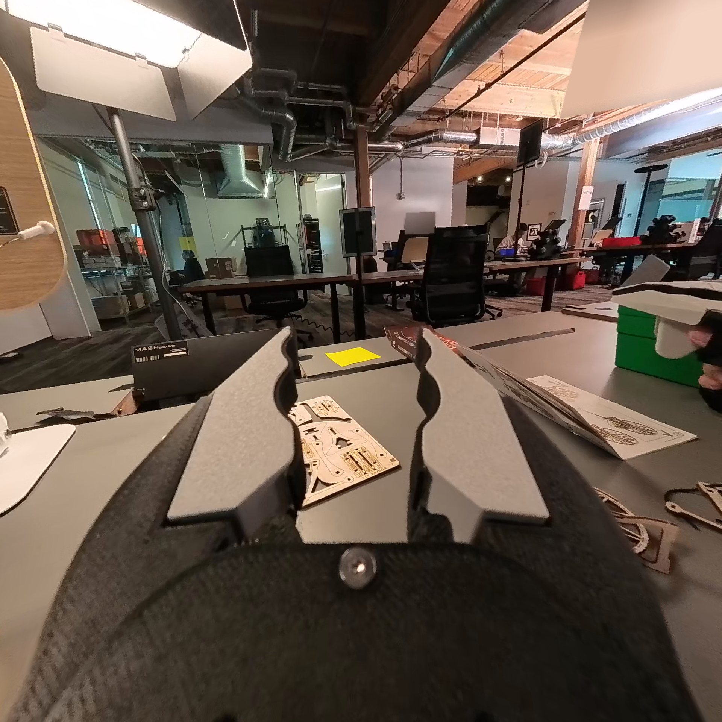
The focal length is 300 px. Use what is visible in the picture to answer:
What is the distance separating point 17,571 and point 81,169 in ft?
22.897

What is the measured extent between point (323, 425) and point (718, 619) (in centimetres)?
28.5

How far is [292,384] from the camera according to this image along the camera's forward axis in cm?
10.2

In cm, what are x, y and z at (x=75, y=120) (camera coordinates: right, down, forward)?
(-339.9, -285.7, 360.5)

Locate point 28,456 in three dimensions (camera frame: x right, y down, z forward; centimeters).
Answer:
(-33.0, 9.5, 30.1)

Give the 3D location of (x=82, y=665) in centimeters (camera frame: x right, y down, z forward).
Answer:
(-3.9, 4.3, 4.3)

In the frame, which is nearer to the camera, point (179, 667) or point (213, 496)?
point (179, 667)

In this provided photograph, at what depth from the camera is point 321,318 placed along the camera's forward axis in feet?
14.900

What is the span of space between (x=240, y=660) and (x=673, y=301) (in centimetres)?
37.2

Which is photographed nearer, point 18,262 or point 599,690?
point 599,690

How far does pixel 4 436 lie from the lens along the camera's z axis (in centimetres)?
30.3

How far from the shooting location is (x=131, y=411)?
45.2cm

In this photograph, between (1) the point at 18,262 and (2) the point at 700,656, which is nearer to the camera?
(2) the point at 700,656

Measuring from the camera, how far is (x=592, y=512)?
6.2 centimetres

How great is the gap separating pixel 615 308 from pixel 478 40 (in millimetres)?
3407

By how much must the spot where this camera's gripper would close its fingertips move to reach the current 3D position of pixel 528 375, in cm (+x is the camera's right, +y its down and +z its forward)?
(23.6, 3.5, 27.6)

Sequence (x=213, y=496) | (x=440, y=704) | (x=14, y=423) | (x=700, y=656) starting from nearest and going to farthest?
(x=440, y=704)
(x=213, y=496)
(x=700, y=656)
(x=14, y=423)

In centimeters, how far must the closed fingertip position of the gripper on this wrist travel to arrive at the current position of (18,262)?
31.4

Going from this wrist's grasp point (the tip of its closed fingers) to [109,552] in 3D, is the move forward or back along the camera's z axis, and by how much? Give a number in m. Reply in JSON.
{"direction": "back", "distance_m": 0.097}

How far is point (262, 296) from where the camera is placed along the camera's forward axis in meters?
2.953

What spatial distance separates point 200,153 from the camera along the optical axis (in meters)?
4.939

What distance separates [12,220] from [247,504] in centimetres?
36.1

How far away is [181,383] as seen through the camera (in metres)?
0.487

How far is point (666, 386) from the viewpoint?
1.215 ft

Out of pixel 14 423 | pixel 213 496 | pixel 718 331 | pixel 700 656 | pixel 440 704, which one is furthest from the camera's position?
pixel 14 423

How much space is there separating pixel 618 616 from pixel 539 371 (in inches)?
17.45

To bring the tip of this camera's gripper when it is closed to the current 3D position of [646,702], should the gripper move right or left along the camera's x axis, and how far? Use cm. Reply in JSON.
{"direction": "right", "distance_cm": 3.6}
